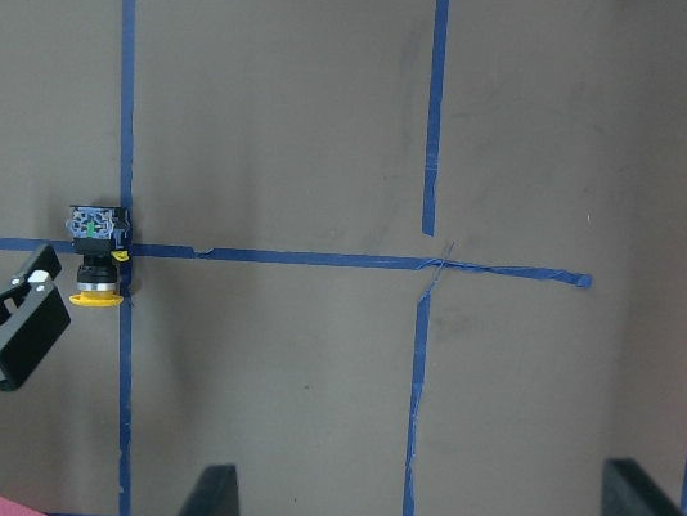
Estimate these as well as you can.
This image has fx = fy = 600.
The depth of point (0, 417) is 51.3 centimetres.
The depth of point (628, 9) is 44.6 centimetres.
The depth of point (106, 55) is 47.1 centimetres.
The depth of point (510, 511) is 50.0 centimetres.
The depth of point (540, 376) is 48.4 centimetres.
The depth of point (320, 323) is 48.9 centimetres.
